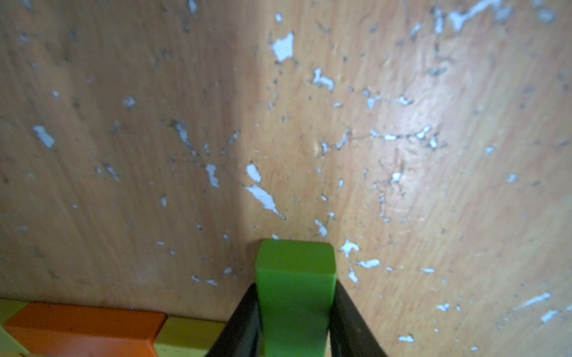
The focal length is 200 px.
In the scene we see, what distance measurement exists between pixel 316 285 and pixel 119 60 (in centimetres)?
9.0

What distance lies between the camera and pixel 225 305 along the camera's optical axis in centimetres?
10.2

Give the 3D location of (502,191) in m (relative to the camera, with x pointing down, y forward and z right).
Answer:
(0.003, 0.067, 0.070)

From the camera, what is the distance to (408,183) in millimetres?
68

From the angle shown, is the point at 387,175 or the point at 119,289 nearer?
the point at 387,175

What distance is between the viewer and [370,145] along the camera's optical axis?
2.48 inches

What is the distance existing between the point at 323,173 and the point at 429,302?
79 mm

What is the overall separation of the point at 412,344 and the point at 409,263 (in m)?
0.057

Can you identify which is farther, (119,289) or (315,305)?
(119,289)

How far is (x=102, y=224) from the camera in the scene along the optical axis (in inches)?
3.32

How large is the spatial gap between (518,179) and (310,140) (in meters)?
0.069

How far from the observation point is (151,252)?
0.089m

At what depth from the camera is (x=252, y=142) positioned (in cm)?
6.5

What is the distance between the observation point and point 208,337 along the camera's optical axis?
0.104 metres

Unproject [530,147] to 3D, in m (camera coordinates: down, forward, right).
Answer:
(-0.010, 0.060, 0.072)

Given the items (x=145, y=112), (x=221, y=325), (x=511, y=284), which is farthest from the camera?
(x=221, y=325)

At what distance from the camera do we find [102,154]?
0.231 feet
